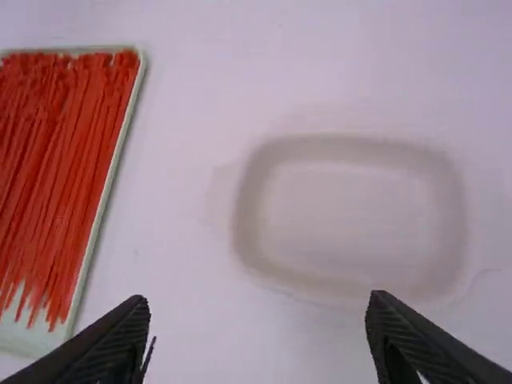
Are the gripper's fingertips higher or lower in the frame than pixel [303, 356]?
The gripper's fingertips are higher in the frame.
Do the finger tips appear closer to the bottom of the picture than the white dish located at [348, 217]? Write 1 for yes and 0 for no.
1.
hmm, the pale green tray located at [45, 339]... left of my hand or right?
Going by the photo, left.
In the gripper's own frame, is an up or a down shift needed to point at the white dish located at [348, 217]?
You'd move down.
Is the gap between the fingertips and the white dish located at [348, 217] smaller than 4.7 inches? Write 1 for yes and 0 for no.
0
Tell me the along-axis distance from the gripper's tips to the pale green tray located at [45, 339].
Roughly 15.4 centimetres.
